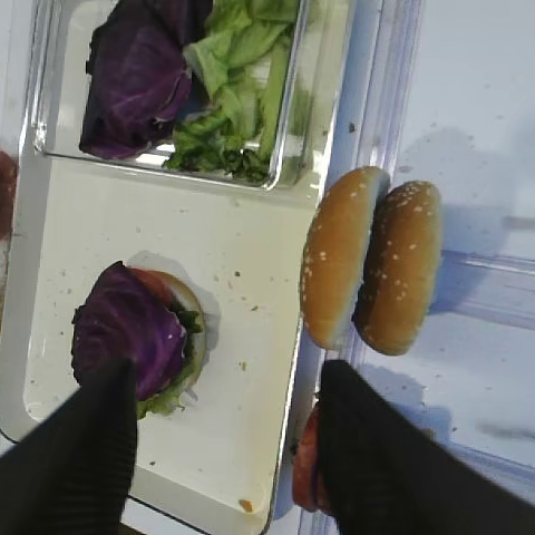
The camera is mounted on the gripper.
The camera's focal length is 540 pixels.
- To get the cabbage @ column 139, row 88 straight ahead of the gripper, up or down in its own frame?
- Up
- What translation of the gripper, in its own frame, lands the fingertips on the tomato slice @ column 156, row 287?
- Left by 4.7 cm / down by 8.6 cm / forward by 23.9 cm
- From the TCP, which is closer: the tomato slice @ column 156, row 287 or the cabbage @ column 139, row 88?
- The tomato slice
